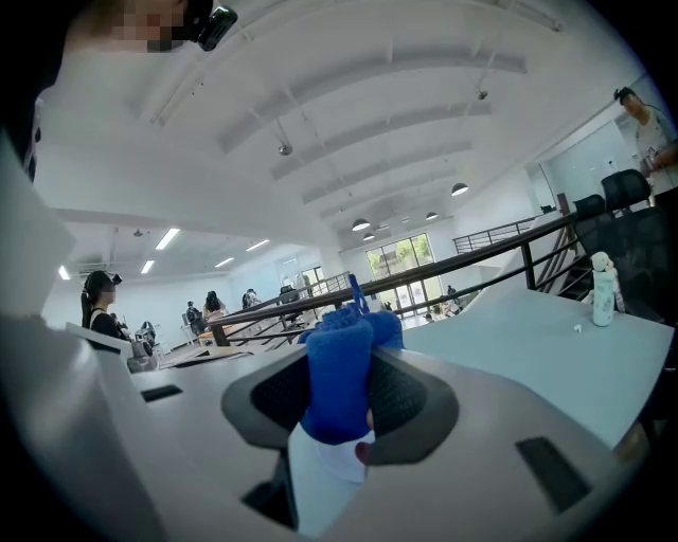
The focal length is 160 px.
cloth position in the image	column 337, row 371
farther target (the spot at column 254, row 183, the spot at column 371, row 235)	The spot at column 371, row 235.
